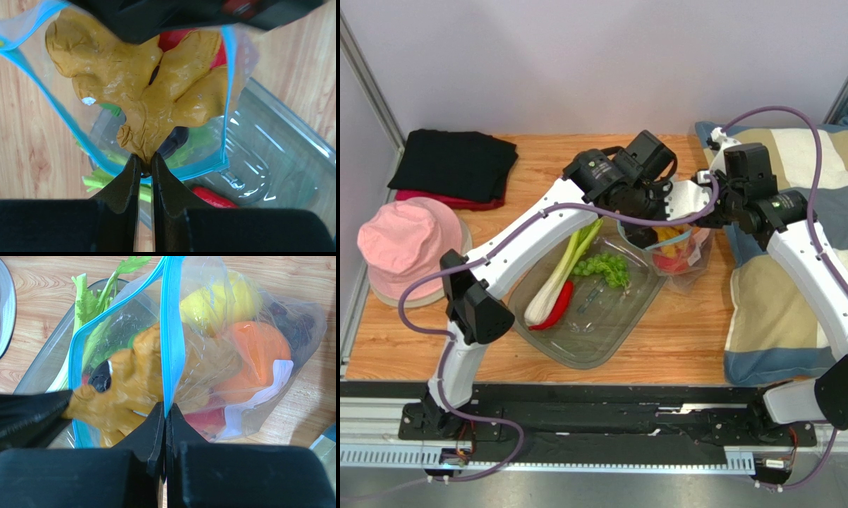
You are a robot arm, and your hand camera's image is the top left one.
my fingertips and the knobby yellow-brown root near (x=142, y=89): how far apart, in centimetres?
Something like 5 centimetres.
